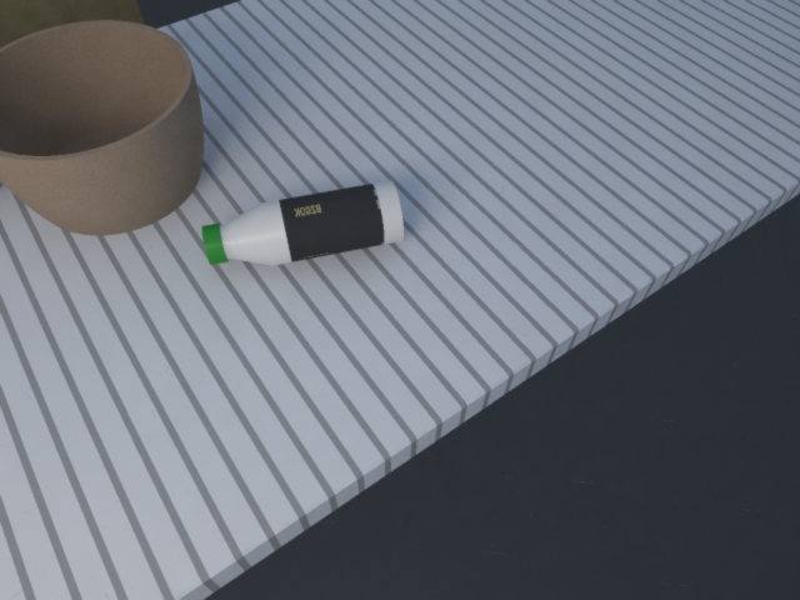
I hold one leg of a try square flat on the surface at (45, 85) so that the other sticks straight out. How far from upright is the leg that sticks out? about 83°
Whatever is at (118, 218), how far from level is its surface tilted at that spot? about 75°
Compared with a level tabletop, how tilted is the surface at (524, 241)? about 0°
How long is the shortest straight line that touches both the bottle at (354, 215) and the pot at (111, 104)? about 1.9 inches
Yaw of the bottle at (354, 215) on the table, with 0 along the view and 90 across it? about 75°
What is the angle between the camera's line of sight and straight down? about 36°
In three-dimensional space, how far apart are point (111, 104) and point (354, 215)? about 10.9 inches
